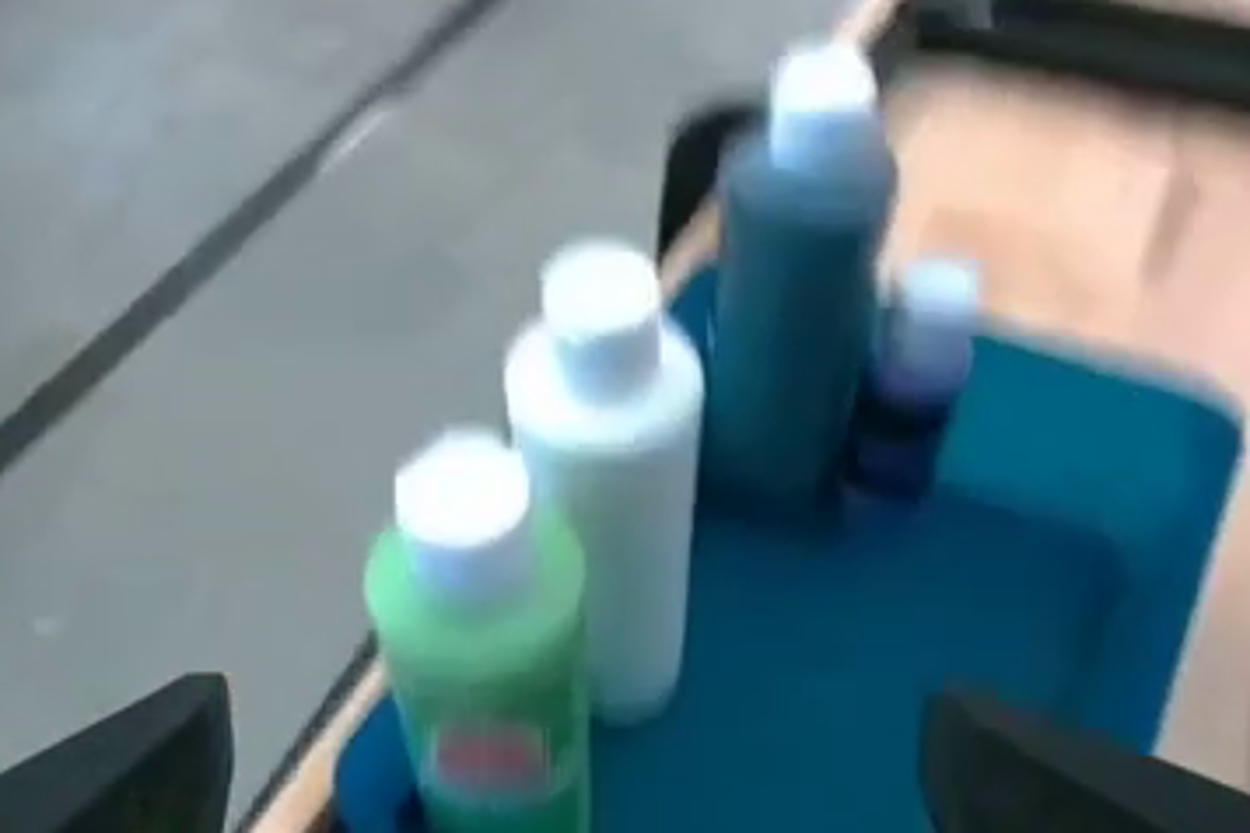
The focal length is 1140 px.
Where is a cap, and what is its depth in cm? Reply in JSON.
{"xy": [460, 481], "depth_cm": 22.8}
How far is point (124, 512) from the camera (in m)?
1.553
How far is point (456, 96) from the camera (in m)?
2.114
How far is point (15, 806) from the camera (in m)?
0.077
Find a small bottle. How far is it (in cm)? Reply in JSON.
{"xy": [810, 169], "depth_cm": 31.2}
